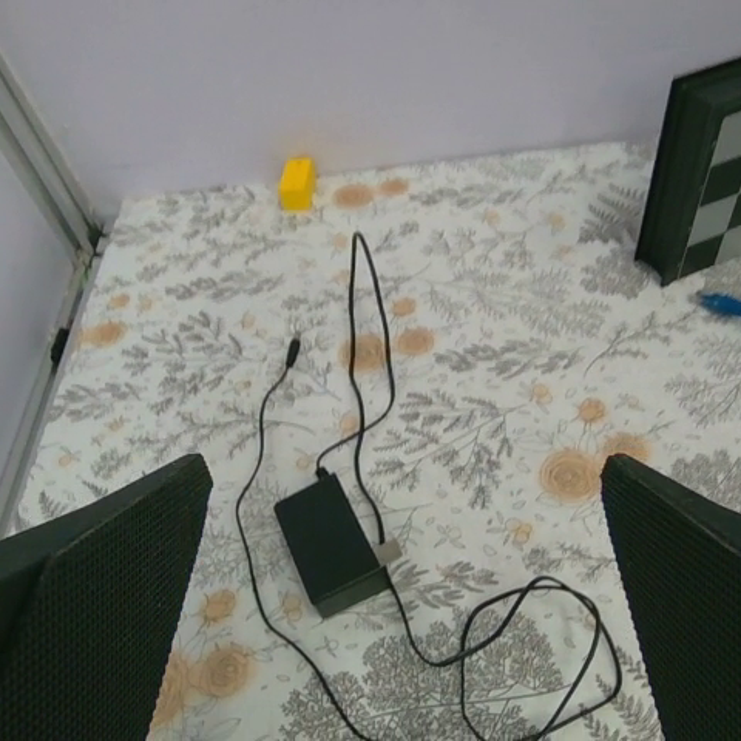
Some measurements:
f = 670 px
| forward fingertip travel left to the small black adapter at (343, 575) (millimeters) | 72 |
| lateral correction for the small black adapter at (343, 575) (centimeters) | left by 3.9 |
